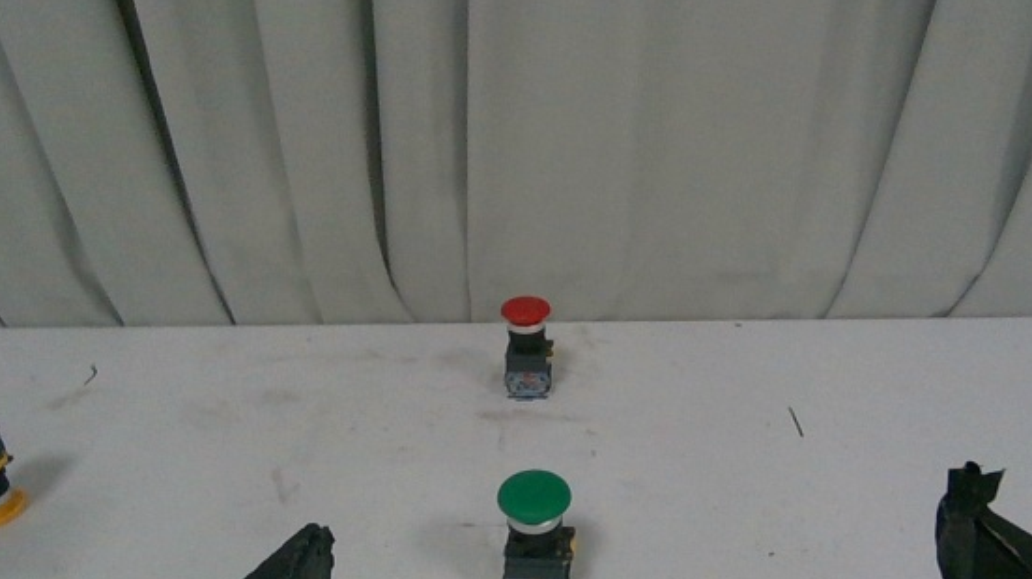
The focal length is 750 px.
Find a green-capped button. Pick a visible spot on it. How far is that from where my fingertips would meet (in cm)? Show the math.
Where the fingertips would meet: at (605, 527), depth ≈ 10.0 cm
Green-capped button: at (535, 495), depth ≈ 38.7 cm
Ahead = object depth - fingertip depth = 38.7 - 10.0 = 28.7 cm
Right of the fingertips ≈ -1.4 cm
Down from the fingertips ≈ 4.8 cm
Total distance = sqrt(ahead^2 + right^2 + down^2) = sqrt(28.7^2 + (-1.4)^2 + 4.8^2) = 29.1 cm
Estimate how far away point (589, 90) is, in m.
0.57
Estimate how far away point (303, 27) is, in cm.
53.8
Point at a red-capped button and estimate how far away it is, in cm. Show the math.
Pixel: (528, 309)
Edge pixels: (501, 311), (550, 311)
Size in the image = 550 - 501 = 49 px
Actual size ≈ 3.7 cm
Distance = focal length * actual size / size in the image = 750 * 3.7 / 49 = 56.6 cm
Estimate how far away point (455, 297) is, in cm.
69.5
